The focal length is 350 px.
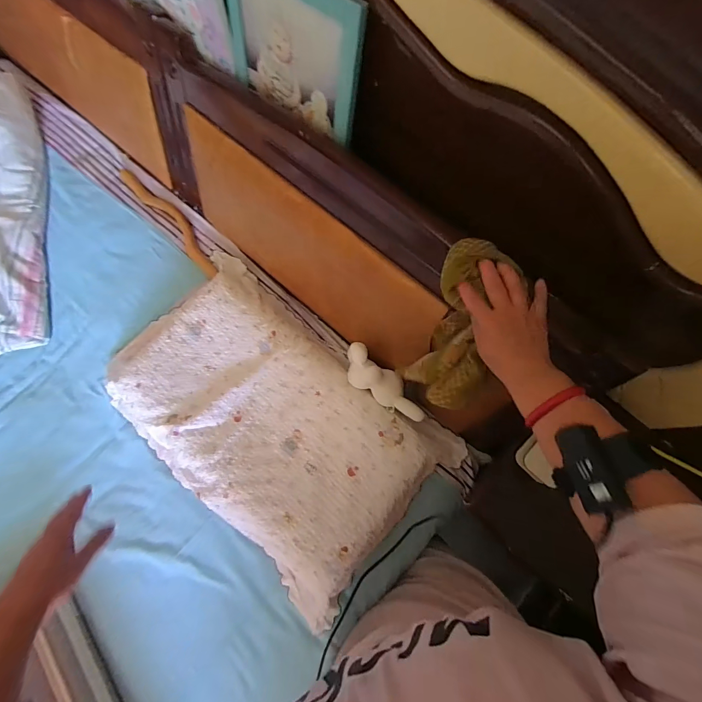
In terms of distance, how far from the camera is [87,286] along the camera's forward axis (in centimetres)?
82.1

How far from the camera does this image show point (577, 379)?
0.466 meters

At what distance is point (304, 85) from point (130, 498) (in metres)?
0.808

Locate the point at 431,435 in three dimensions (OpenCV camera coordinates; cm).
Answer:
(15.8, 16.6, 67.5)

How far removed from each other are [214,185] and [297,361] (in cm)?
39.6

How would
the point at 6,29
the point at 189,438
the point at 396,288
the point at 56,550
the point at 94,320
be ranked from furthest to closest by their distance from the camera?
1. the point at 6,29
2. the point at 94,320
3. the point at 189,438
4. the point at 396,288
5. the point at 56,550

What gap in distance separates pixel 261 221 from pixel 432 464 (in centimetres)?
56.4

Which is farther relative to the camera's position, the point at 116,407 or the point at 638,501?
the point at 116,407

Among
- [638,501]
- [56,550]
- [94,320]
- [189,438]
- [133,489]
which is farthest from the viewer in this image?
[94,320]

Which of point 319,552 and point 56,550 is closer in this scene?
point 56,550

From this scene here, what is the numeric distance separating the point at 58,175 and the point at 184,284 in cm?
48.4

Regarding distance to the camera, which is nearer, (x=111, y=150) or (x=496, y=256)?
(x=496, y=256)

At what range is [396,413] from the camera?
649mm

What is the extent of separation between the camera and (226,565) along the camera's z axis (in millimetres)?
652

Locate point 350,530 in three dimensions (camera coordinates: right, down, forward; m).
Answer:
(-0.001, 0.310, 0.595)

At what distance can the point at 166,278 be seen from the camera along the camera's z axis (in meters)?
0.809

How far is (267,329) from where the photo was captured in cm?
69.9

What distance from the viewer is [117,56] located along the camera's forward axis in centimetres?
66.8

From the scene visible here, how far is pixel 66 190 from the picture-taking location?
0.890 m

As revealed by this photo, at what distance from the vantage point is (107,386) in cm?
71.3

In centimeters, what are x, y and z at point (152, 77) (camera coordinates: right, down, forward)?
(-37.7, -52.0, 66.1)

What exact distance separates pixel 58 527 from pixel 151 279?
57.0 cm

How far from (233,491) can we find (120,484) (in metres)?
0.293
